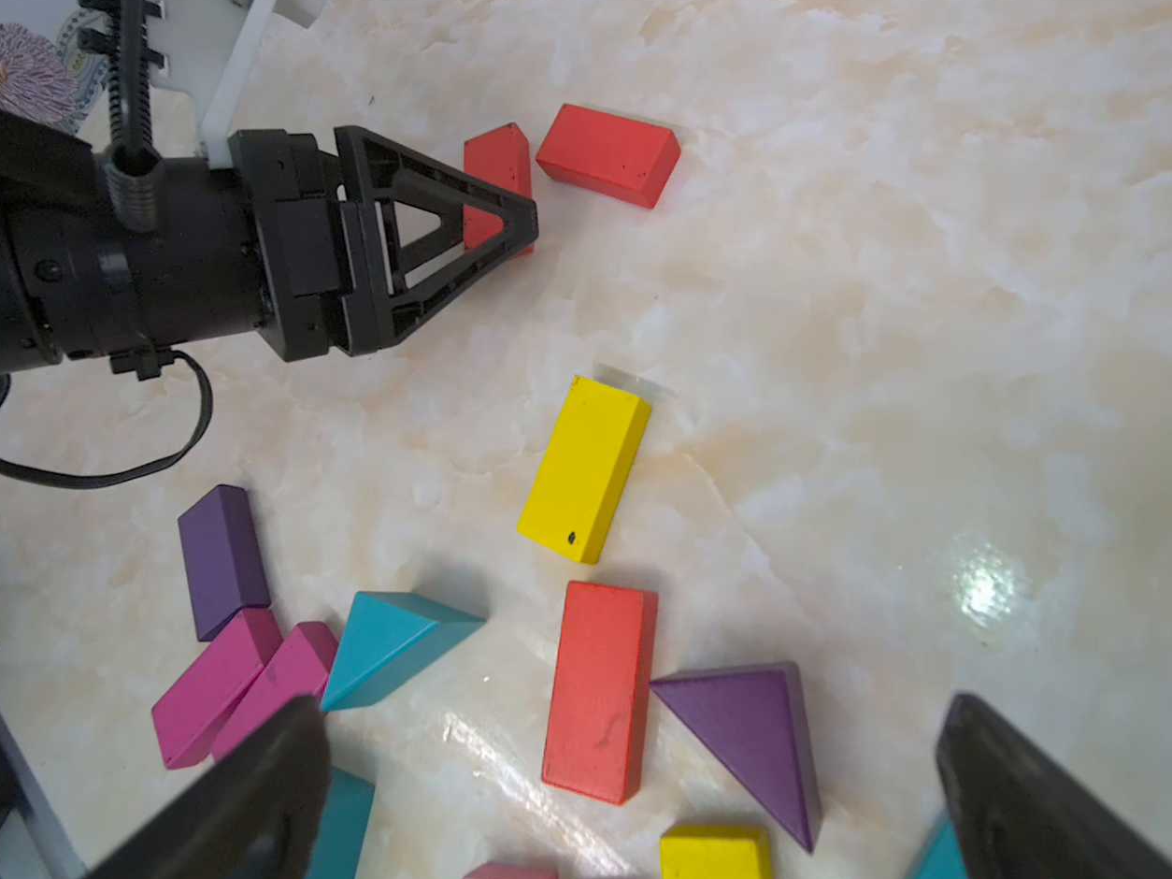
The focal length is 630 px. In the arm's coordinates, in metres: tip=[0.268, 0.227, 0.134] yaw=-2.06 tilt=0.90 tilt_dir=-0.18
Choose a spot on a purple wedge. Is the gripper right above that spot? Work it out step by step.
Purple wedge: at (744, 730)
Spot straight below the gripper: (752, 698)
Error right in the image ≈ -0.002 m
Error up in the image ≈ -0.008 m
Image right, in the arm's axes = (cos(yaw), sin(yaw)) = (cos(-2.06), sin(-2.06)) = (-0.470, -0.883)
Image up, in the arm's axes = (-sin(yaw), cos(yaw)) = (0.883, -0.470)
Move = error right * image right + error up * image up = -0.002 * (-0.470, -0.883) + (-0.008) * (0.883, -0.470) = (-0.006, 0.006) m
Goal = tip + move = (0.268, 0.227) + (-0.006, 0.006) = (0.262, 0.233) m
Length of the move = sqrt((-0.006)^2 + 0.006^2) = 0.008 m
Lined up (within 0.02 m)? 0.008 < 0.02, so yes
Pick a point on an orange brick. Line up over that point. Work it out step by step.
Orange brick: at (598, 689)
Spot straight below the gripper: (752, 698)
Error right in the image ≈ -0.053 m
Error up in the image ≈ 0.000 m
Image right, in the arm's axes = (cos(yaw), sin(yaw)) = (cos(-2.06), sin(-2.06)) = (-0.470, -0.883)
Image up, in the arm's axes = (-sin(yaw), cos(yaw)) = (0.883, -0.470)
Move = error right * image right + error up * image up = -0.053 * (-0.470, -0.883) + 0.000 * (0.883, -0.470) = (0.025, 0.047) m
Goal = tip + move = (0.268, 0.227) + (0.025, 0.047) = (0.293, 0.274) m
Length of the move = sqrt(0.025^2 + 0.047^2) = 0.053 m
Lined up to begin with (within 0.02 m)? 0.053 >= 0.02, so no
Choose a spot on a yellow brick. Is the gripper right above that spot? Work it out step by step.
Yellow brick: at (585, 466)
Spot straight below the gripper: (752, 698)
Error right in the image ≈ -0.060 m
Error up in the image ≈ 0.070 m
Image right, in the arm's axes = (cos(yaw), sin(yaw)) = (cos(-2.06), sin(-2.06)) = (-0.470, -0.883)
Image up, in the arm's axes = (-sin(yaw), cos(yaw)) = (0.883, -0.470)
Move = error right * image right + error up * image up = -0.060 * (-0.470, -0.883) + 0.070 * (0.883, -0.470) = (0.090, 0.020) m
Goal = tip + move = (0.268, 0.227) + (0.090, 0.020) = (0.358, 0.247) m
Length of the move = sqrt(0.090^2 + 0.020^2) = 0.092 m
Lined up (within 0.02 m)? 0.092 >= 0.02, so no
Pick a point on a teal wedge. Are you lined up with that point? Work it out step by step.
Teal wedge: at (384, 640)
Spot straight below the gripper: (752, 698)
Error right in the image ≈ -0.133 m
Error up in the image ≈ 0.013 m
Image right, in the arm's axes = (cos(yaw), sin(yaw)) = (cos(-2.06), sin(-2.06)) = (-0.470, -0.883)
Image up, in the arm's axes = (-sin(yaw), cos(yaw)) = (0.883, -0.470)
Move = error right * image right + error up * image up = -0.133 * (-0.470, -0.883) + 0.013 * (0.883, -0.470) = (0.074, 0.111) m
Goal = tip + move = (0.268, 0.227) + (0.074, 0.111) = (0.342, 0.338) m
Length of the move = sqrt(0.074^2 + 0.111^2) = 0.133 m
Lined up (within 0.02 m)? 0.133 >= 0.02, so no
